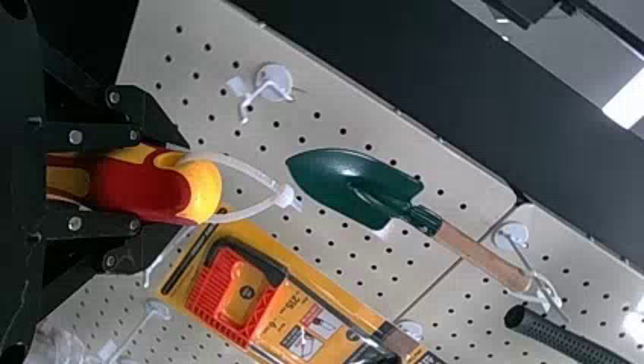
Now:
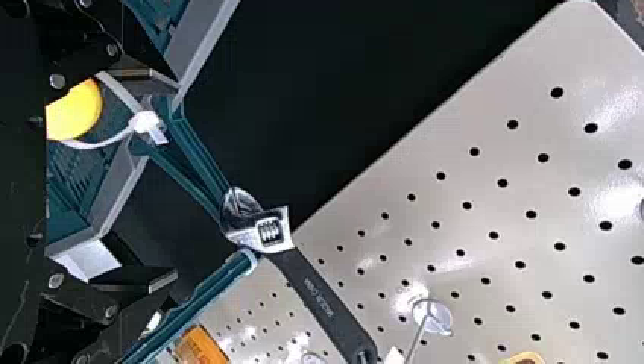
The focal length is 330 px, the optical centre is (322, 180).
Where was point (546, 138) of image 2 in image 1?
[190, 62]
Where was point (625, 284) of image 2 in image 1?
[280, 143]
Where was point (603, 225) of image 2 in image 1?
[249, 108]
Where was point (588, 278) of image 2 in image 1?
[263, 148]
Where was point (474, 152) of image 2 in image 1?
[160, 86]
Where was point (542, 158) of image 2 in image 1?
[197, 76]
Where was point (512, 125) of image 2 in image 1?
[169, 59]
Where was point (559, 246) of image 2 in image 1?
[239, 133]
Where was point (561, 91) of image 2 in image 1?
[182, 28]
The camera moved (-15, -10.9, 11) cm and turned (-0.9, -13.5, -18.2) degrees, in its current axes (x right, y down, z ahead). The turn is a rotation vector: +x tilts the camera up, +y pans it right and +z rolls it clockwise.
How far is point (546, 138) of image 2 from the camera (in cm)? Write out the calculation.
Match in image 1: (190, 62)
Lens distortion: small
With the camera's turn undone = (190, 62) rotated by (0.9, 13.5, 18.2) degrees = (313, 40)
Disparity in x = 313 − 546 = -233 px
Pixels from centre = 313 − 322 = -9 px
Depth = (focal length × move right − pixels from centre × move ahead) / disparity = (330 × (-15) − (-9) × 11) / (-233) = (-4950 − (-99)) / (-233) = -4851 / (-233) = 20.8 cm
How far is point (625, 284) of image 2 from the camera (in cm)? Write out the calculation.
Match in image 1: (280, 143)
Lens distortion: small
With the camera's turn undone = (280, 143) rotated by (0.9, 13.5, 18.2) degrees = (371, 139)
Disparity in x = 371 − 625 = -254 px
Pixels from centre = 371 − 322 = 49 px
Depth = (focal length × move right − pixels from centre × move ahead) / disparity = (330 × (-15) − 49 × 11) / (-254) = (-4950 − 539) / (-254) = -5489 / (-254) = 21.6 cm
